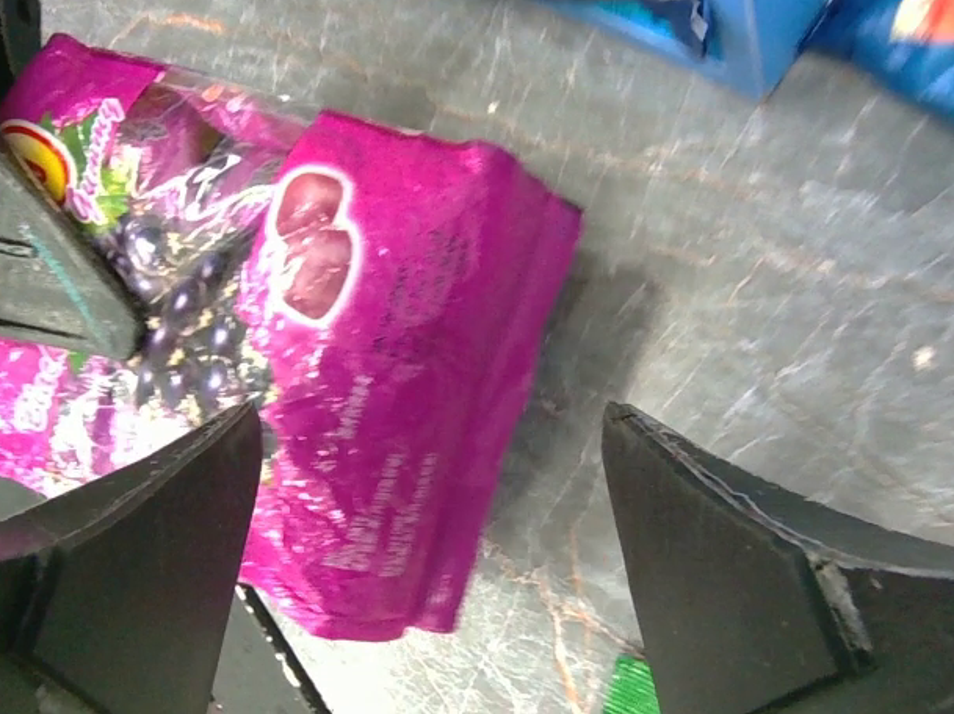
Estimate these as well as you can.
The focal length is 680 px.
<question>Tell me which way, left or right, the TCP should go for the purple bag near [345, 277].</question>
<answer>left</answer>
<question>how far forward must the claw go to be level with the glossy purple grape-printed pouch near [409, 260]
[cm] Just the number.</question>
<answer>3.5</answer>
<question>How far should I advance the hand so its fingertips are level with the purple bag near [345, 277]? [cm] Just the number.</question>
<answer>3.1</answer>
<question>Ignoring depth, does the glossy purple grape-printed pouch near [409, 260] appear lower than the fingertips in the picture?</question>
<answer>no</answer>
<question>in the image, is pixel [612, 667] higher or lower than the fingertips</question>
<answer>lower</answer>
